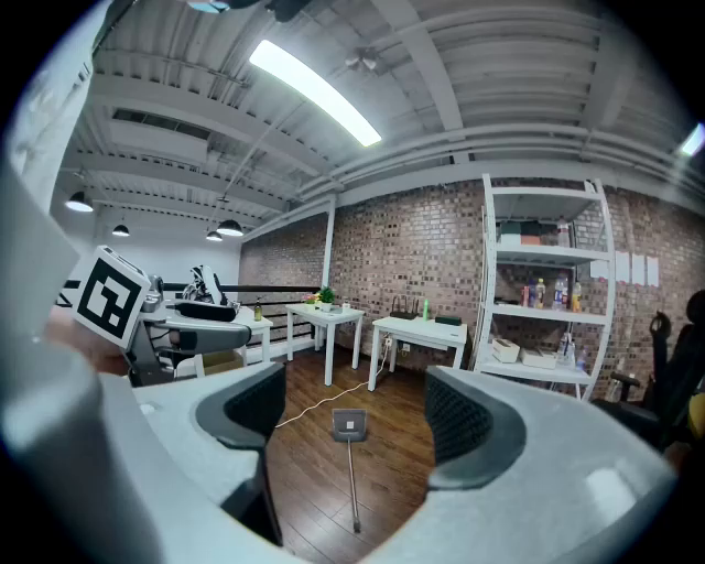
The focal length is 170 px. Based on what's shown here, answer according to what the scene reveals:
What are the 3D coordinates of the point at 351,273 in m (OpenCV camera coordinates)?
(-0.046, -0.128, 2.481)

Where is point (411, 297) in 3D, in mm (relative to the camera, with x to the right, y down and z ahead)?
(673, 188, 1924)

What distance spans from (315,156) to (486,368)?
3.064 metres

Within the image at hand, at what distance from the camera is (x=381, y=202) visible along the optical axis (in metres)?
2.224

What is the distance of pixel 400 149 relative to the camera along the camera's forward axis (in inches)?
59.36

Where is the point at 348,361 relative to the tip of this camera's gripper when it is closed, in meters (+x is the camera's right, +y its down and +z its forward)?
(-0.081, 1.049, 2.065)

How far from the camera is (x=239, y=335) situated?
0.527 feet

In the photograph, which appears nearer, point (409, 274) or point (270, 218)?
point (409, 274)

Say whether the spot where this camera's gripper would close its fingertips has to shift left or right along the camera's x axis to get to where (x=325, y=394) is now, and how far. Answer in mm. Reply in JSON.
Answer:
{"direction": "left", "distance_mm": 280}

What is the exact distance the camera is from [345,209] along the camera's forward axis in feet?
8.621

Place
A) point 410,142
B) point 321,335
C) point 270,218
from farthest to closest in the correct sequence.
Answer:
1. point 270,218
2. point 321,335
3. point 410,142

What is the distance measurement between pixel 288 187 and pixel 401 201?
7.579ft

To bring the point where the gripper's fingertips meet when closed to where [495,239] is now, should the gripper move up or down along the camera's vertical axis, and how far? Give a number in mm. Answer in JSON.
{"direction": "up", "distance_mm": 348}

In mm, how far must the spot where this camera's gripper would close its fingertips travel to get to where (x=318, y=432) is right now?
1376

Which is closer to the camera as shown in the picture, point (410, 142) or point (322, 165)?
point (410, 142)

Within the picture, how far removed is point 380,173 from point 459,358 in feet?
8.298

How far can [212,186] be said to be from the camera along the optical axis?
93.50 inches

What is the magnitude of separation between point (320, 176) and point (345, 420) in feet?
9.629

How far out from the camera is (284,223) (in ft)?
12.366

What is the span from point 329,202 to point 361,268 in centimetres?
140.8

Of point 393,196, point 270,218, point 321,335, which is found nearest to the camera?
point 393,196

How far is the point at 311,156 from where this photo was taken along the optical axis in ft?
6.512

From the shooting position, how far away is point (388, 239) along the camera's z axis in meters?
2.143

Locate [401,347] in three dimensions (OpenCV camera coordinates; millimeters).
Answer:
(580, 816, 1960)

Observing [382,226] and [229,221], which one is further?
[229,221]

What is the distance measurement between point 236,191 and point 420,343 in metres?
4.114

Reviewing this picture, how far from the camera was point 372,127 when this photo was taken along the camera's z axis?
1.097 meters
